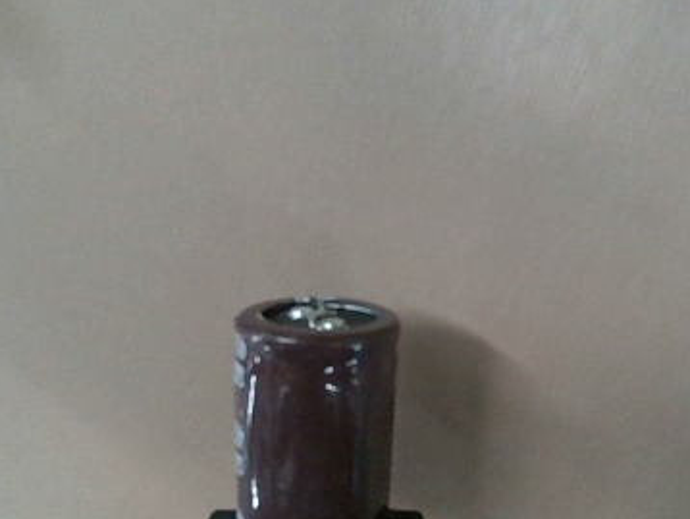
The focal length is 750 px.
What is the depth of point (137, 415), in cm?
21.0
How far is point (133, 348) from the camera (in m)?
0.206
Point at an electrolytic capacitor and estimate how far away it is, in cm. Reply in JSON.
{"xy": [313, 357], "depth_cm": 12.2}
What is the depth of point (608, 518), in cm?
16.1
